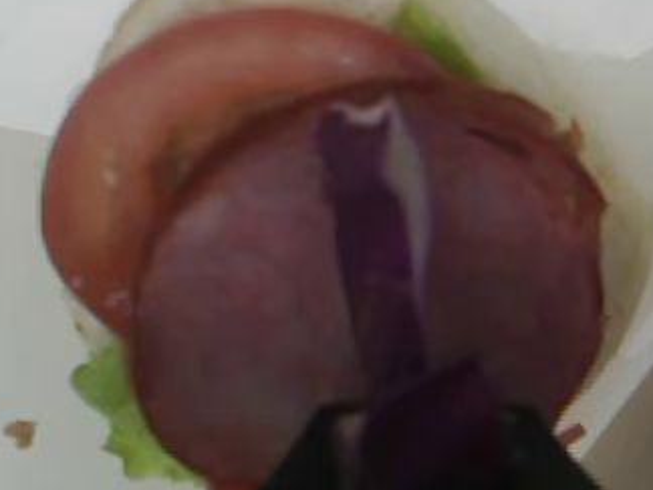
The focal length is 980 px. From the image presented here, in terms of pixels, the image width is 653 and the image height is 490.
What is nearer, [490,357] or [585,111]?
[490,357]

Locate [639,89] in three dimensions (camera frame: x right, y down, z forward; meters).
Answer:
(0.050, -0.025, 0.153)

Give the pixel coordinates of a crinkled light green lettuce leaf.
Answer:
(127, 428)

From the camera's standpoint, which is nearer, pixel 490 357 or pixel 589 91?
pixel 490 357

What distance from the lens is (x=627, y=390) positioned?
174 mm

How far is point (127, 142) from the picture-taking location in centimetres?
13.0

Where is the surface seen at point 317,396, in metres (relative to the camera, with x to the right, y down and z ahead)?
(-0.001, 0.020, 0.133)

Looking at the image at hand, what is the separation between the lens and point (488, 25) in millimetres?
142

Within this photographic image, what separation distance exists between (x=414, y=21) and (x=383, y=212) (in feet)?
0.11

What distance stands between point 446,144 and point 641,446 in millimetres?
79

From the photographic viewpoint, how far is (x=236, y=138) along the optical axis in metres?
0.13

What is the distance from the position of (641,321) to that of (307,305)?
71 millimetres

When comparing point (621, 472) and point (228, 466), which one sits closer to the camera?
point (228, 466)

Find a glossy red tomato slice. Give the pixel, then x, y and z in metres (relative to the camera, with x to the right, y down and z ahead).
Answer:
[148,124], at (-0.023, -0.016, 0.130)

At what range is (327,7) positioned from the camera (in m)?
0.13

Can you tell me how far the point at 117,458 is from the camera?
0.586ft

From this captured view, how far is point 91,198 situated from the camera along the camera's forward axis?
132 millimetres

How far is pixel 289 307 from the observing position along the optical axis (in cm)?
12.8

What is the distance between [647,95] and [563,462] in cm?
7.7
